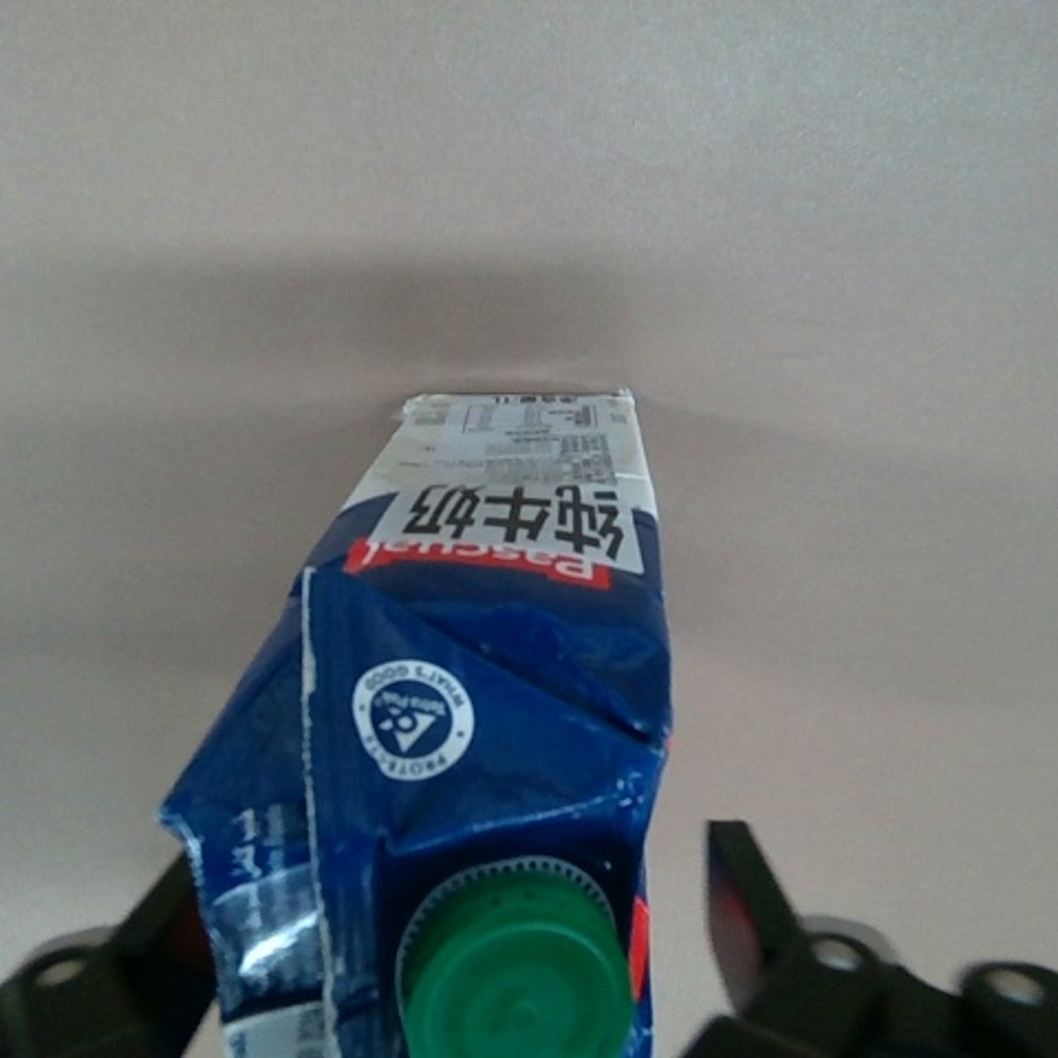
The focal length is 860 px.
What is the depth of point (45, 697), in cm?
33.4
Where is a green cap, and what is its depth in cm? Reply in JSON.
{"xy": [514, 970], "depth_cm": 10.3}
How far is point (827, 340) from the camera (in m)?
0.272
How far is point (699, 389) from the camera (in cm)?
27.9
